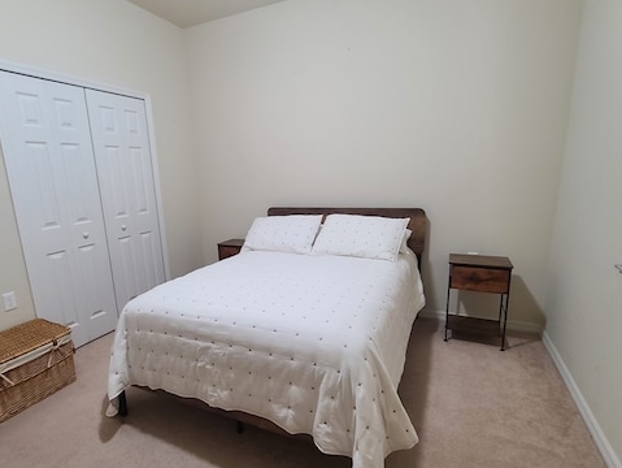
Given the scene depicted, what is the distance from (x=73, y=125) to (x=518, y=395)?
3.32 meters

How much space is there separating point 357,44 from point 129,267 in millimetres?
2658

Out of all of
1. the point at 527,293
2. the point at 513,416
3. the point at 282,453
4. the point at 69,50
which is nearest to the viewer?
the point at 282,453

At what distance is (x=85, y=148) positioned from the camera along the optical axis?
7.99 ft

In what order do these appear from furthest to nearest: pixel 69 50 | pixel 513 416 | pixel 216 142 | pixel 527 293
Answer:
pixel 216 142
pixel 527 293
pixel 69 50
pixel 513 416

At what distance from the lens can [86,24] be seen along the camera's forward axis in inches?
95.6

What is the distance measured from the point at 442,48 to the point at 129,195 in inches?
107

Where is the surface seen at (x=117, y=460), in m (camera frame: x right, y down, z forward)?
(-0.89, 1.03, 1.45)

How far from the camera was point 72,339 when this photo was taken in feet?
7.12

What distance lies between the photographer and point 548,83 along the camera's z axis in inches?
98.2

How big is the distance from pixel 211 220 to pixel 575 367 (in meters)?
3.19

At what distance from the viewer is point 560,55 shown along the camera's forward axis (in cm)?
245

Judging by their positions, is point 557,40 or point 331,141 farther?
point 331,141

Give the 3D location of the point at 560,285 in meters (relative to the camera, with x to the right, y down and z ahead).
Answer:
(1.59, 0.34, 2.38)

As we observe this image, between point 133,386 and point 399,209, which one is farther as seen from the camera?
point 399,209

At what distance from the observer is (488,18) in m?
2.55

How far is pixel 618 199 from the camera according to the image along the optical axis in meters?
1.72

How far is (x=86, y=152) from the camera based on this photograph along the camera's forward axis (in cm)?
244

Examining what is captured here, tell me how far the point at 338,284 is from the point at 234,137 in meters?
2.16

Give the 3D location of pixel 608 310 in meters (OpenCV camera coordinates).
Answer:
(1.34, 0.35, 1.70)

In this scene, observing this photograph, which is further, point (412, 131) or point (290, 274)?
point (412, 131)

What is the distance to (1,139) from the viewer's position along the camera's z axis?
6.35 feet

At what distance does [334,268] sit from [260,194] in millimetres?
1497
